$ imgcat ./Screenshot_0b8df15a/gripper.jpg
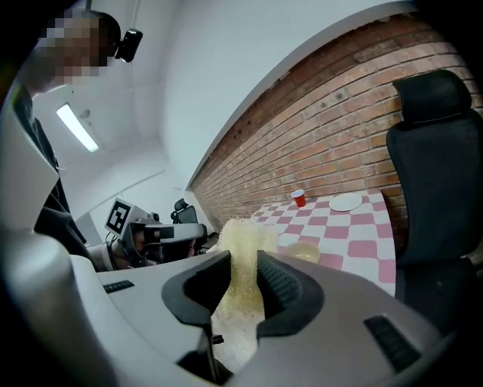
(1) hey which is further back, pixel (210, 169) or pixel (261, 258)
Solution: pixel (210, 169)
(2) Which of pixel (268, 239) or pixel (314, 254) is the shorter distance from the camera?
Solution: pixel (268, 239)
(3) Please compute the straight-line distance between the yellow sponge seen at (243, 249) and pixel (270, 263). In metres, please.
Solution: 0.041 m
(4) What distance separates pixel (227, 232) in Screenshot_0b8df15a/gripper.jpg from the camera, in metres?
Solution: 0.124 m
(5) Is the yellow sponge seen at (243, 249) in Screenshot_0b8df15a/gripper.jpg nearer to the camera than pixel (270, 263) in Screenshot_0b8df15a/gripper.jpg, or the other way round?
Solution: pixel (270, 263) in Screenshot_0b8df15a/gripper.jpg
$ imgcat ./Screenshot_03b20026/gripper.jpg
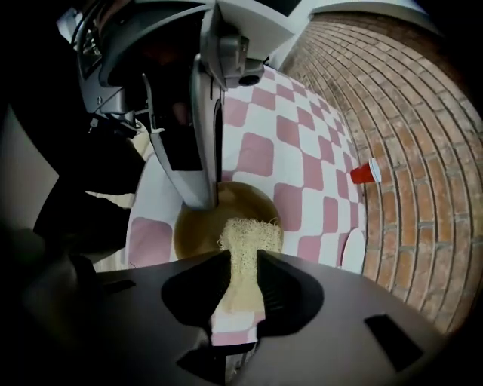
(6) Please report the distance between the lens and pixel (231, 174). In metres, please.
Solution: 0.181 m
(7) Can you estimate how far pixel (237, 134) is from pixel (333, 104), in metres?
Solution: 0.733 m
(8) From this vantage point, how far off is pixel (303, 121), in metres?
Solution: 0.269 m
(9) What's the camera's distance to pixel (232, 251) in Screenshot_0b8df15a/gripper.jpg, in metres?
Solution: 0.114 m
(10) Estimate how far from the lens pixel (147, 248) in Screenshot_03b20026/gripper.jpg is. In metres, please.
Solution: 0.127 m
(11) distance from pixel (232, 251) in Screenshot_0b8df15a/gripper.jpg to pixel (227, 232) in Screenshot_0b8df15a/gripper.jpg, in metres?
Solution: 0.022 m
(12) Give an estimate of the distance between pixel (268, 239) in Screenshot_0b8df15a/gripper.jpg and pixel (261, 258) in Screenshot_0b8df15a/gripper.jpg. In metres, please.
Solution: 0.032 m
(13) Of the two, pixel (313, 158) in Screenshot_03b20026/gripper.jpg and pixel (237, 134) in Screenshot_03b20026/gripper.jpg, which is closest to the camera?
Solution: pixel (237, 134) in Screenshot_03b20026/gripper.jpg
